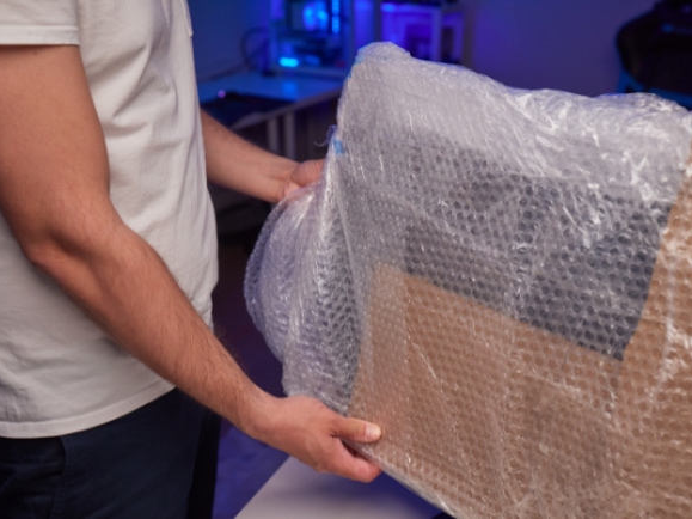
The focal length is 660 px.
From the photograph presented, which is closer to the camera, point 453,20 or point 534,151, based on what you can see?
point 534,151

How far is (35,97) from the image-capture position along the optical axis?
1.76ft

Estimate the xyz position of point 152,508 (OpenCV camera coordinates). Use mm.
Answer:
(-231, 298, 788)

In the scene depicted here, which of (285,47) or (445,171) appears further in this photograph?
(285,47)

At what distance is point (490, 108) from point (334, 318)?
10.4 inches

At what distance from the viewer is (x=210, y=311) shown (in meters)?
0.83

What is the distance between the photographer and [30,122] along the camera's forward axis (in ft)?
1.76

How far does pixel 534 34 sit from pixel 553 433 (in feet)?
11.3

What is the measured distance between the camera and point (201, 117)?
3.17ft

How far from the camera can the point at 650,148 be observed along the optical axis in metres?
0.47

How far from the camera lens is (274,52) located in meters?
3.19

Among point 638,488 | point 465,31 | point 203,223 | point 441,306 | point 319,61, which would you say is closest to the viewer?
point 638,488

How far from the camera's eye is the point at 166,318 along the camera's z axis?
618 mm

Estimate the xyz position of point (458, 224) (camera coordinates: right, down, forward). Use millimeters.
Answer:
(98, -31, 573)

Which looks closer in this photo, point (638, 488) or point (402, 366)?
point (638, 488)

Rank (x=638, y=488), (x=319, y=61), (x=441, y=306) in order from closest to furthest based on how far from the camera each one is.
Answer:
1. (x=638, y=488)
2. (x=441, y=306)
3. (x=319, y=61)

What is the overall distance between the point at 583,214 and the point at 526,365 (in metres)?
0.13

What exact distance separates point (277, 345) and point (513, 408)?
1.00ft

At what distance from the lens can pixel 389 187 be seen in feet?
2.05

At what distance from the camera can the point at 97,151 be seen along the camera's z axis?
578 millimetres

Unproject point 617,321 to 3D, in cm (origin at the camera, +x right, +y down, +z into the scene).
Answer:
(20, 5, 49)

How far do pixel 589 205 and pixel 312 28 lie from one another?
2824 millimetres

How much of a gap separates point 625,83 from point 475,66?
41.0 inches
